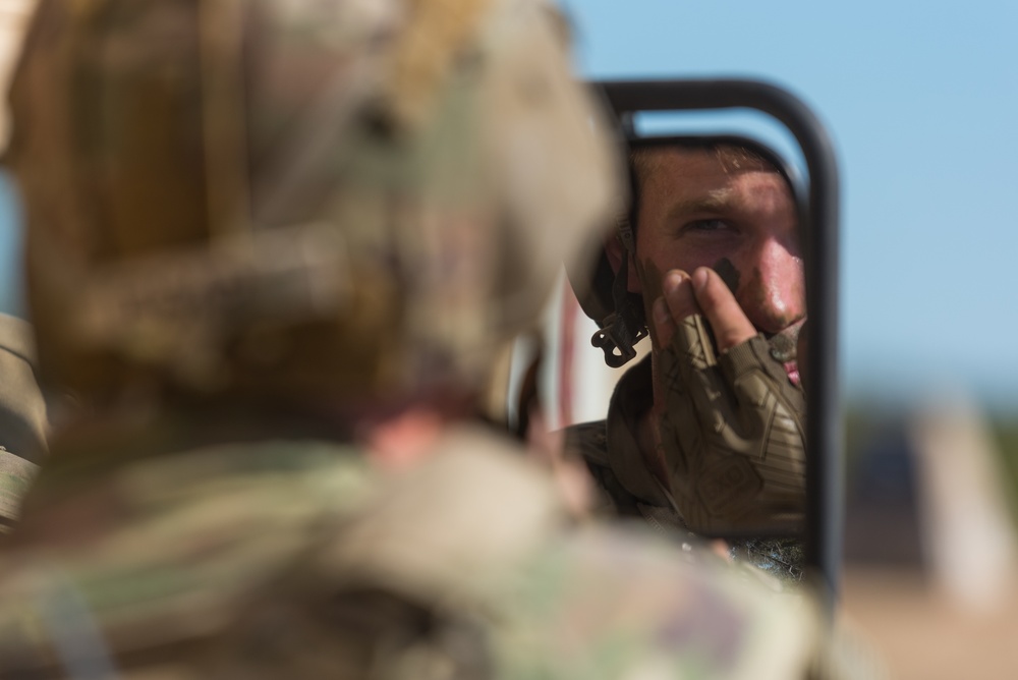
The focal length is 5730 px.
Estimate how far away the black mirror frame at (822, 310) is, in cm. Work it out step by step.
Opposite edges: (601, 82), (833, 605)
True size ≈ 42.2 cm
Size in pixels = √((833 - 601)² + (605 - 82)²) = 572 px
Distance from the camera = focal length × true size / size in pixels = 5730 × 42.2 / 572 = 422.7 cm
